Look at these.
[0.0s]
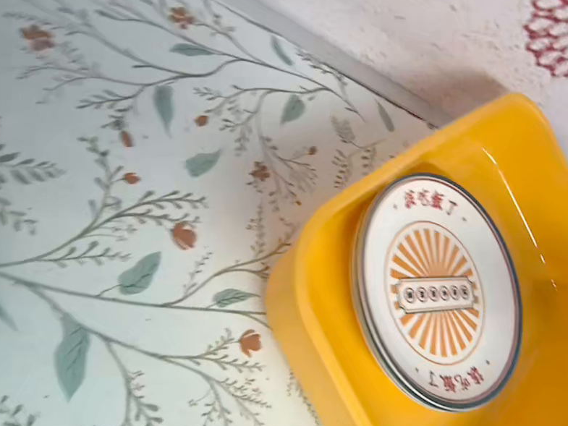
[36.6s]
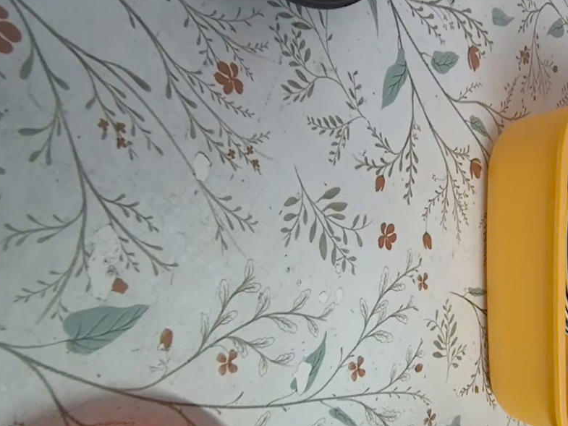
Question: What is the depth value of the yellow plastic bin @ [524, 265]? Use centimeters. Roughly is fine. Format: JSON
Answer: {"result_cm": 31}

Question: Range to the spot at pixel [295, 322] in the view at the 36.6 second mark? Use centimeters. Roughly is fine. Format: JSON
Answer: {"result_cm": 26}

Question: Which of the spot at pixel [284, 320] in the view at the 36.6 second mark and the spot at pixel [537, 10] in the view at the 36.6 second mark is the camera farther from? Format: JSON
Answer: {"result": "spot at pixel [537, 10] in the view at the 36.6 second mark"}

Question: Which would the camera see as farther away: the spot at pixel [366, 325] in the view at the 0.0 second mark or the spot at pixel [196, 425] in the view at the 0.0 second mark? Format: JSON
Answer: {"result": "spot at pixel [366, 325] in the view at the 0.0 second mark"}

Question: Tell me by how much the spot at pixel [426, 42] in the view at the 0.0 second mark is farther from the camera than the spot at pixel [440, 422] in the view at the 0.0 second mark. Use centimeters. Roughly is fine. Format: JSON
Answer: {"result_cm": 10}

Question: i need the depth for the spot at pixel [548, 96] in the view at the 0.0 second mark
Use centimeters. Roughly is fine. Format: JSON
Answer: {"result_cm": 50}

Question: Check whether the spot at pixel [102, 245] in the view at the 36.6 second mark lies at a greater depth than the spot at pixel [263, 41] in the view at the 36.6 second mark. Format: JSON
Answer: {"result": false}

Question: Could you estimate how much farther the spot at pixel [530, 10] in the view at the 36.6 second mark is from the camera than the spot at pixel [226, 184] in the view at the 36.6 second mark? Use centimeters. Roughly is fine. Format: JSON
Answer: {"result_cm": 15}

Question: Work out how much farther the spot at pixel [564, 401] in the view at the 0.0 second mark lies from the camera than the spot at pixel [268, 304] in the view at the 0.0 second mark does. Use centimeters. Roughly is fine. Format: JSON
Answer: {"result_cm": 7}

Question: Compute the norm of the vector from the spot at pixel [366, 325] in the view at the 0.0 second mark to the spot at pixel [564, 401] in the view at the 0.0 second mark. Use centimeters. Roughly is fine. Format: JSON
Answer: {"result_cm": 20}

